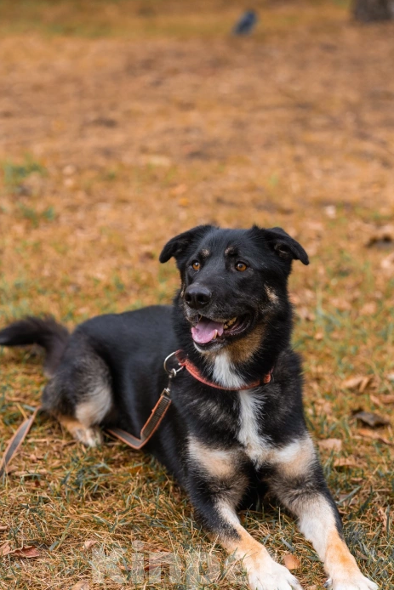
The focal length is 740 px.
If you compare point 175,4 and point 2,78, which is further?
point 175,4

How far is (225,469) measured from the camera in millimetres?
3722

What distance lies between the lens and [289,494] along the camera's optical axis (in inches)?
149

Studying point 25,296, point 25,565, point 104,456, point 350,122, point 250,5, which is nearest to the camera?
point 25,565

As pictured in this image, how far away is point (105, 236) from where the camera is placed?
7.54 meters

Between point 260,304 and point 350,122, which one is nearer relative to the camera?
point 260,304

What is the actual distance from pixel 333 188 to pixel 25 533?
620 cm

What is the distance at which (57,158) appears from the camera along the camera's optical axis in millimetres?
9205

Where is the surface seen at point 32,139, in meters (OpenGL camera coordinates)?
(-2.19, 2.07, -9.81)

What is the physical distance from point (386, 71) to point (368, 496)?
10.2 metres

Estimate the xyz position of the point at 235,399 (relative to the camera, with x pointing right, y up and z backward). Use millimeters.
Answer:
(201, -551, -3858)

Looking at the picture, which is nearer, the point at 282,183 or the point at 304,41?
the point at 282,183

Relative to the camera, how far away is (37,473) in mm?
4184

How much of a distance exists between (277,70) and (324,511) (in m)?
10.3

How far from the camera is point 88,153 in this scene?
9.42 meters

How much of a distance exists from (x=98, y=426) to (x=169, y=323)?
823 millimetres

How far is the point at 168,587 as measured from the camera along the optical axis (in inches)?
128

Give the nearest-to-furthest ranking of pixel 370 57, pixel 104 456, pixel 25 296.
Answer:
pixel 104 456
pixel 25 296
pixel 370 57

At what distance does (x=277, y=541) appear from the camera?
143 inches

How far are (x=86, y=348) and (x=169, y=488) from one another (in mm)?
1131

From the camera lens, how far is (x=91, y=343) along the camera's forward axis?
4801 mm

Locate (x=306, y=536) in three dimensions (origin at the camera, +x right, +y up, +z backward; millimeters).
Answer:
(543, -1193, -3640)

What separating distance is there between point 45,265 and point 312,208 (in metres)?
3.12
